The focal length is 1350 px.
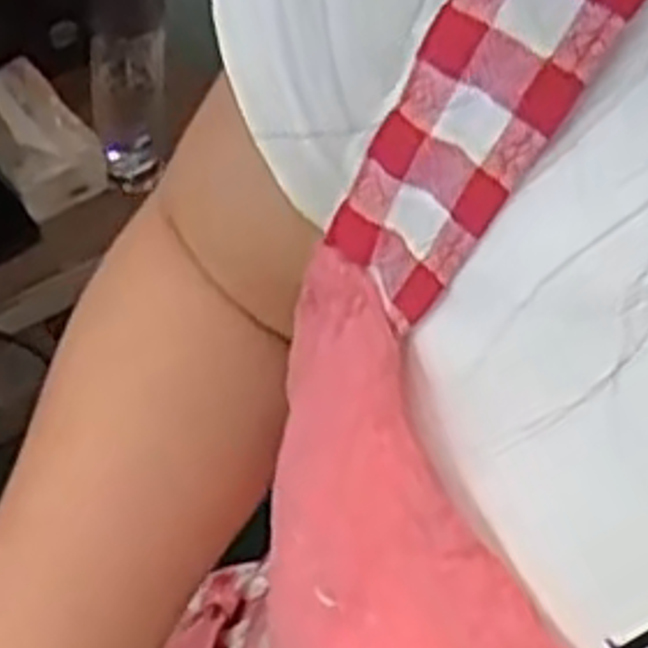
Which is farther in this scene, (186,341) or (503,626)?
(186,341)

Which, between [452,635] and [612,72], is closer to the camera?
[612,72]

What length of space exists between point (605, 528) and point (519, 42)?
0.263 feet

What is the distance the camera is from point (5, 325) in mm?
1184

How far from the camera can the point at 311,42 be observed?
12.20 inches

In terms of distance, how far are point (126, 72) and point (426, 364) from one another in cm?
100.8

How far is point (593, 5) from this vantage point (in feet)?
0.726

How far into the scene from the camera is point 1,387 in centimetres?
144.0

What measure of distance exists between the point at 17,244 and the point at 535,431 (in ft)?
3.383

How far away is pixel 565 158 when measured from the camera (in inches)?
9.06

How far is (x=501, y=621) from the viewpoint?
242 mm

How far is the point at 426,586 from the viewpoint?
251mm

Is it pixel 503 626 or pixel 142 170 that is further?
pixel 142 170

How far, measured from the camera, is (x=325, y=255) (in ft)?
0.876

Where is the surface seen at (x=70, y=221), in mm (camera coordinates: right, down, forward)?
(-231, -94, 1236)

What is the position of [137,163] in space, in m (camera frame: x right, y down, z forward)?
(-0.173, -0.148, 1.265)

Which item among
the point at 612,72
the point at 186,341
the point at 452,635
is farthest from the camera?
the point at 186,341

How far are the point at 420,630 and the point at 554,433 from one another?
0.048 metres

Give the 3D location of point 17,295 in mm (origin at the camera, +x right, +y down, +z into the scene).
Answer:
(-271, -26, 1185)

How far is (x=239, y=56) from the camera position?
0.321 meters

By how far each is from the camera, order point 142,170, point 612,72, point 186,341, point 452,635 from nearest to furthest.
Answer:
point 612,72 < point 452,635 < point 186,341 < point 142,170
